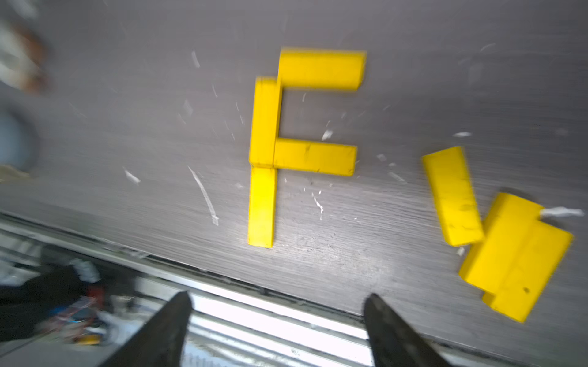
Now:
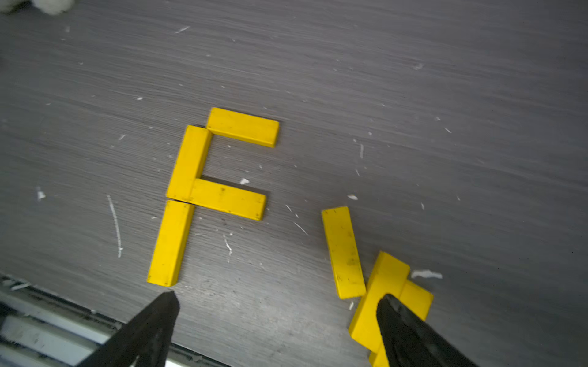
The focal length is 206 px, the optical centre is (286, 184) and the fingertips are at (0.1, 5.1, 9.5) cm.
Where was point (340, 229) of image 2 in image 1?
[450, 173]
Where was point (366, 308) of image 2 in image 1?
[485, 252]
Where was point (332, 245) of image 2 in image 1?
[440, 191]
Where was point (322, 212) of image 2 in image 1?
[425, 157]
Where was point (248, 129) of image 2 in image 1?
[326, 74]
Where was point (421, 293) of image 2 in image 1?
[555, 234]
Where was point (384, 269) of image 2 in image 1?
[506, 212]
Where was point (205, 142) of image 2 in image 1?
[279, 98]
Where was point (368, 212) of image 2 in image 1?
[486, 149]
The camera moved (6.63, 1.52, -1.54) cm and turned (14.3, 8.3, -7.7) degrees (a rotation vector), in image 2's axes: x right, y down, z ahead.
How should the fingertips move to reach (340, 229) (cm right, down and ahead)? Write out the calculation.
Match in image 1: (450, 173)
Lens distortion: small
With the camera's turn undone = (450, 173) rotated by (-14.3, -8.3, 7.7) degrees = (407, 242)
Disparity in x = 407 - 340 = 67 px
Pixels from centre = 407 - 286 = 121 px
Depth = (focal length * move right - pixels from centre * move ahead) / disparity = (206 * 6.63 - 121 * (-1.54)) / 67 = (1365.78 - (-186.34)) / 67 = 1552.12 / 67 = 23.2 cm
Right of the camera ~ 6.1 cm
Down from the camera ~ 4.7 cm
From the fingertips = (right, down, depth) - fingertips = (6.1, 4.7, 23.2) - (0.1, 5.1, 9.5) = (6.0, -0.4, 13.7) cm
Is that point where the fingertips would close? no
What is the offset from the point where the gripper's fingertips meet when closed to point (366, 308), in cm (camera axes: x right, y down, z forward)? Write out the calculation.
Match in image 1: (485, 252)
Lens distortion: small
With the camera's turn undone = (485, 252) rotated by (-14.3, -8.3, 7.7) degrees = (441, 328)
Disparity in x = 441 - 366 = 75 px
Pixels from centre = 441 - 286 = 155 px
Depth = (focal length * move right - pixels from centre * move ahead) / disparity = (206 * 6.63 - 155 * (-1.54)) / 75 = (1365.78 - (-238.7)) / 75 = 1604.48 / 75 = 21.4 cm
Right of the camera ~ 8.4 cm
Down from the camera ~ 12.0 cm
From the fingertips = (right, down, depth) - fingertips = (8.4, 12.0, 21.4) - (0.1, 5.1, 9.5) = (8.3, 6.9, 11.9) cm
Is that point where the fingertips would close? no
